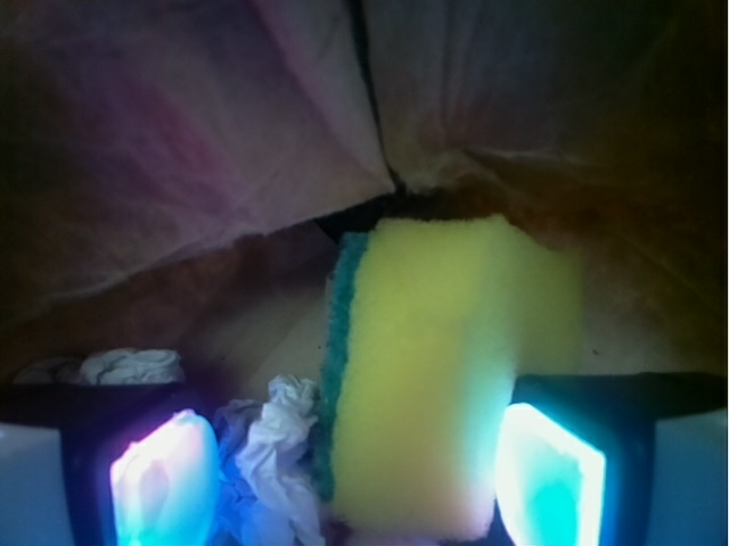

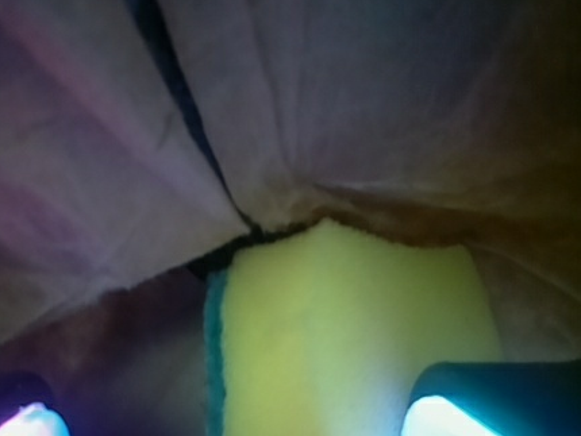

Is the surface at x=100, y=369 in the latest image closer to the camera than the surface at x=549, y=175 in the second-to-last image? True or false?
False
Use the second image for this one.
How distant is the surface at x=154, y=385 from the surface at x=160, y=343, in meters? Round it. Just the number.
0.01
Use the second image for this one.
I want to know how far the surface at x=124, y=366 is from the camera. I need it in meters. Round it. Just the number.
0.10
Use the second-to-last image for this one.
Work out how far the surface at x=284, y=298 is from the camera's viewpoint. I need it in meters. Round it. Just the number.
0.10
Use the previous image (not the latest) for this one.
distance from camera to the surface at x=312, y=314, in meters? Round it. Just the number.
0.10
